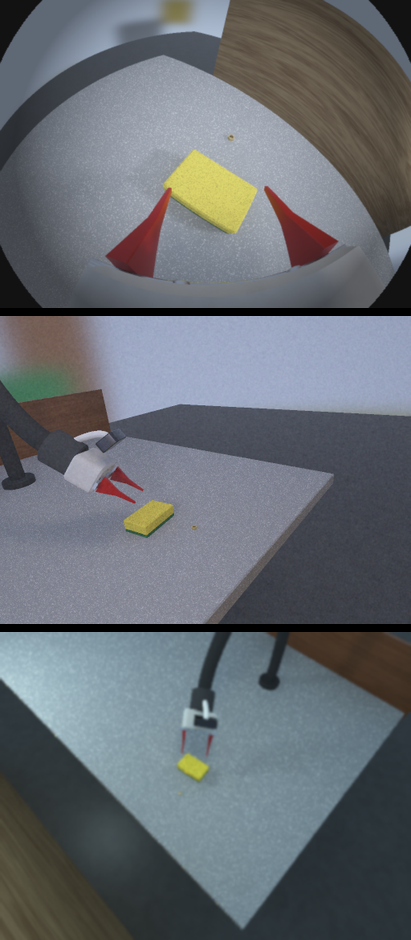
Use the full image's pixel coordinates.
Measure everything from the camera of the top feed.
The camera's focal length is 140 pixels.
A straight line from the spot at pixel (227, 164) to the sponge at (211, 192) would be 65 mm long.
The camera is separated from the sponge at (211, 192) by 145 mm.
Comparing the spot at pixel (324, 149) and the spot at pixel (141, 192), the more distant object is the spot at pixel (324, 149).
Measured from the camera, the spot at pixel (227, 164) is 199 mm away.
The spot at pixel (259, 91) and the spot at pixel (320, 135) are 378 mm apart.
